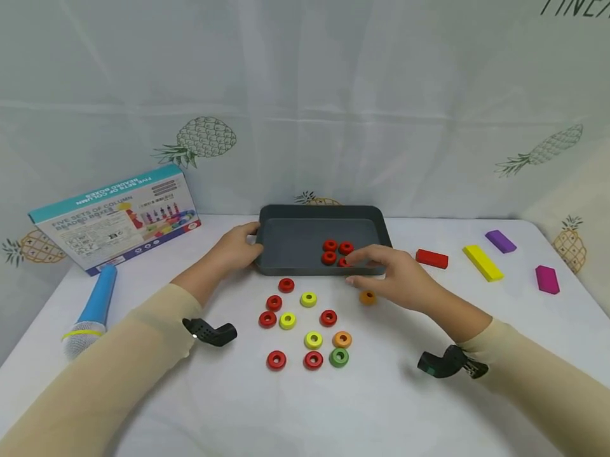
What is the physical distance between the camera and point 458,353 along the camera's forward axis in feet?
1.210

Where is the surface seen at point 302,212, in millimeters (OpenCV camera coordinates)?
(-6, -41, 665)

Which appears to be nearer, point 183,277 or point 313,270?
point 183,277

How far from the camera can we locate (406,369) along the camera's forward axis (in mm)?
439

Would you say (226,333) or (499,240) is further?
(499,240)

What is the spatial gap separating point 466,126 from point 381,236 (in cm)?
28.3

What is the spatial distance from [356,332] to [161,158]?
475mm

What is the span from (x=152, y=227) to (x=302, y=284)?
0.310 m

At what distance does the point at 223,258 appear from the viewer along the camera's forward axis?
45.0cm

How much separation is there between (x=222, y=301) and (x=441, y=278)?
1.372 ft

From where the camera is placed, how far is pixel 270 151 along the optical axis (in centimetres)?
50.1

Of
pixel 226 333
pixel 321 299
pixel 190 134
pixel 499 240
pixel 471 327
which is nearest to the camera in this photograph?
pixel 471 327

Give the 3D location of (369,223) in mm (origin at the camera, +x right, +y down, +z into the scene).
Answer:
(147, -14, 655)

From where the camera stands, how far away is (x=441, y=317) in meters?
0.361

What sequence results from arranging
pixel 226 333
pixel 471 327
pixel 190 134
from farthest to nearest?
1. pixel 190 134
2. pixel 226 333
3. pixel 471 327

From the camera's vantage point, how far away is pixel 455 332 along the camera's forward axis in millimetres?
363

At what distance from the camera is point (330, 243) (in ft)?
1.931

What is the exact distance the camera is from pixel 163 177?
508 millimetres

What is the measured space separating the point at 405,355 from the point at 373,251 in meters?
0.196

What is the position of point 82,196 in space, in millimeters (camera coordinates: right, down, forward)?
(-347, -55, 462)

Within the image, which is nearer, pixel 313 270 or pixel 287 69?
pixel 287 69

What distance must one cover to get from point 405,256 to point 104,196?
47.3 centimetres

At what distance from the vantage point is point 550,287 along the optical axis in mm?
546
